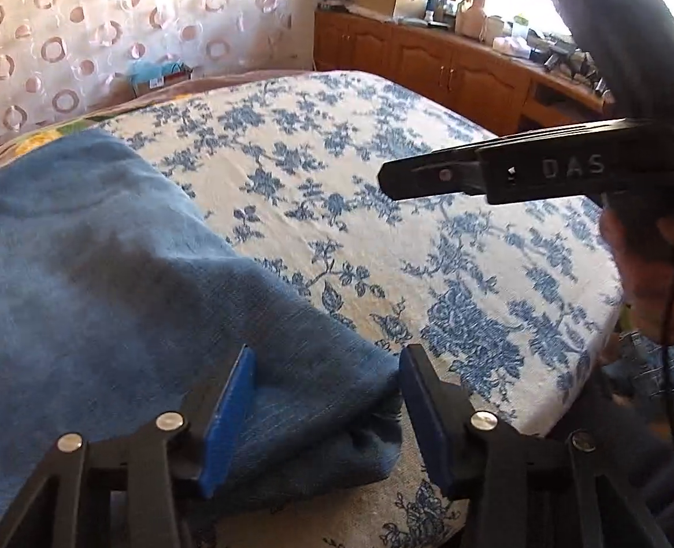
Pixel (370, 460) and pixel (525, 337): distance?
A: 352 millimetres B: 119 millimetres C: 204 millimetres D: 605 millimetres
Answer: B
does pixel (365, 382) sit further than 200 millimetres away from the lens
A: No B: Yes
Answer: A
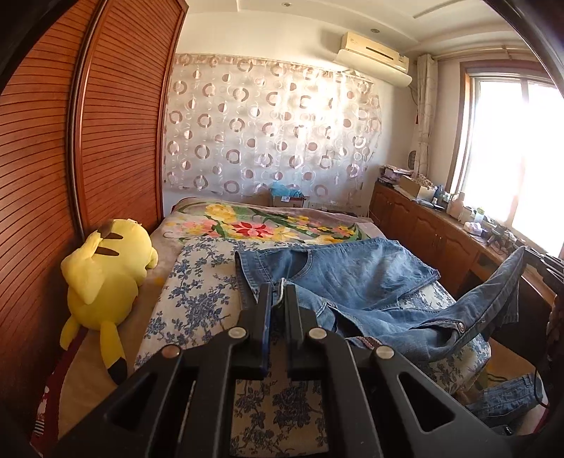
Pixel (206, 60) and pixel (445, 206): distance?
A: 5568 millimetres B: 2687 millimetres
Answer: B
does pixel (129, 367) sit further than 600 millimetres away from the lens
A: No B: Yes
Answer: A
